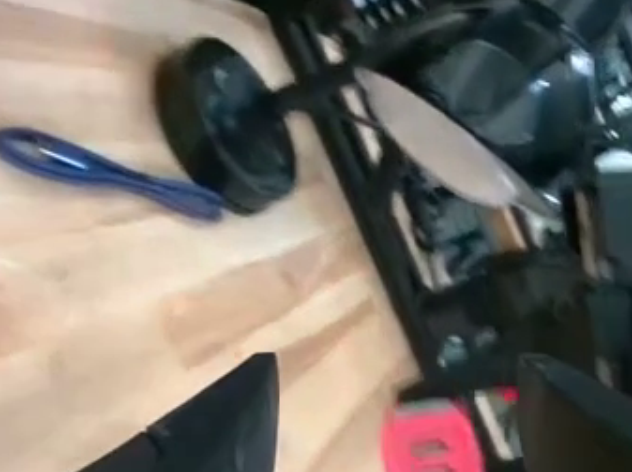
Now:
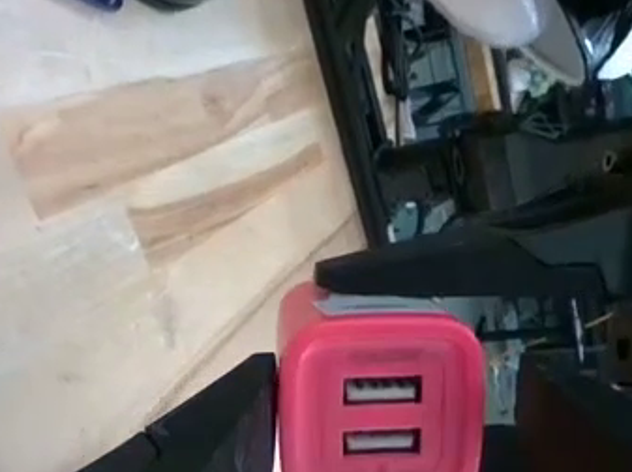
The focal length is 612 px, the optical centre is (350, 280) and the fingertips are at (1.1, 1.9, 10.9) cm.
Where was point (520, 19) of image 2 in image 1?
[503, 188]
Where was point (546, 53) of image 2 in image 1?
[531, 205]
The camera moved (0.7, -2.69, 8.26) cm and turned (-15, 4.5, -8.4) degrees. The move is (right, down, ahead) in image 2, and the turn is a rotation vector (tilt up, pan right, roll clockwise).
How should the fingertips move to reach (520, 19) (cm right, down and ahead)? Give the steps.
Same point in image 1: (503, 188)
Lens distortion: small
Corrected for the turn = (503, 188) rotated by (15, -4.5, 8.4) degrees = (486, 39)
Parallax in x = 486 − 520 = -34 px
Pixels from centre = 486 − 350 = 136 px
Depth = (focal length × move right − pixels from centre × move ahead) / parallax = (612 × 0.7 − 136 × 8.26) / (-34) = (428.4 − 1123.36) / (-34) = -694.96 / (-34) = 20.4 cm
Right of the camera = (x − centre x) × depth / focal length = (520 − 350) × 20.4 / 612 = 5.7 cm
Down from the camera = (y − centre y) × depth / focal length = (19 − 280) × 20.4 / 612 = -8.7 cm
From the fingertips = (right, down, depth) − fingertips = (5.7, -8.7, 20.4) − (1.1, 1.9, 10.9) = (4.6, -10.6, 9.5) cm
Would the fingertips close on that exact spot? no
